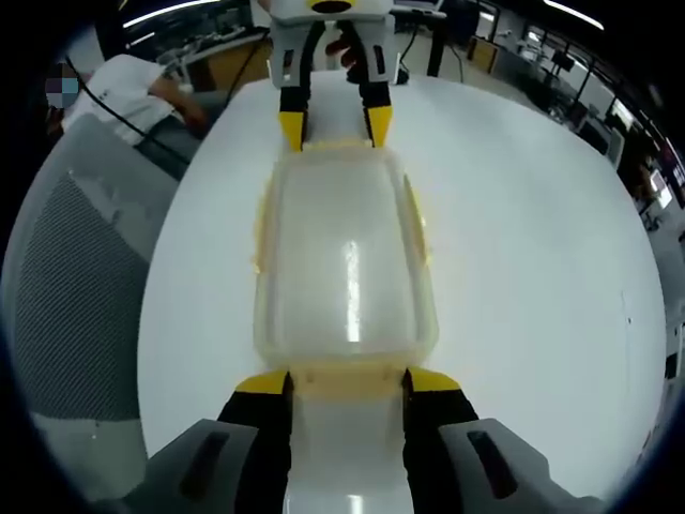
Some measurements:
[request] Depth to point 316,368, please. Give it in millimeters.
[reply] About 122 millimetres.
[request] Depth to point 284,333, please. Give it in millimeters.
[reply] About 131 millimetres.
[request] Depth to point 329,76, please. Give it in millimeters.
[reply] About 289 millimetres.
